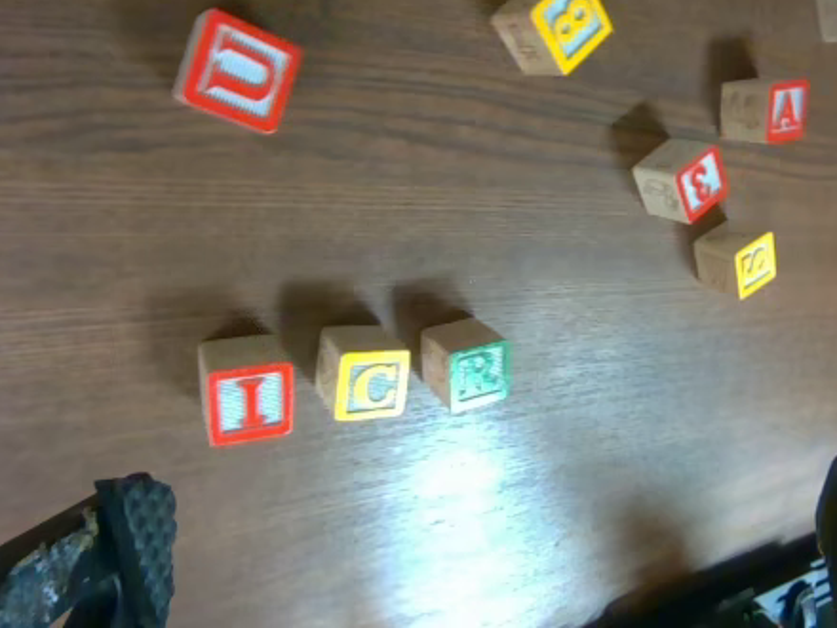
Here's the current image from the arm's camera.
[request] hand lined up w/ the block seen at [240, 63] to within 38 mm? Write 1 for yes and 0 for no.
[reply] 0
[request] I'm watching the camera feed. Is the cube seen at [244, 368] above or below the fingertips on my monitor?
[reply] In the frame, the cube seen at [244, 368] is above the fingertips.
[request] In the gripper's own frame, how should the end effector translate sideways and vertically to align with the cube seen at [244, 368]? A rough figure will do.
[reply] It's 0.08 m left and 0.05 m down in the gripper's frame.
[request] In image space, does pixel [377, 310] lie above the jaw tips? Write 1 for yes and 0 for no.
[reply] 1.
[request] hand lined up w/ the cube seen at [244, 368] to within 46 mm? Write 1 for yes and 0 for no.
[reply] 0
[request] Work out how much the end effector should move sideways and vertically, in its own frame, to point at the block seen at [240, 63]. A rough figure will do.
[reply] You'd move 0.07 m left and 0.05 m up.
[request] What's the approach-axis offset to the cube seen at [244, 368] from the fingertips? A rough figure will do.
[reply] 0.12 m in the pointing direction.
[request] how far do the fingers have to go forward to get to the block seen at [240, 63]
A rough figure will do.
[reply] Roughly 0.14 m.
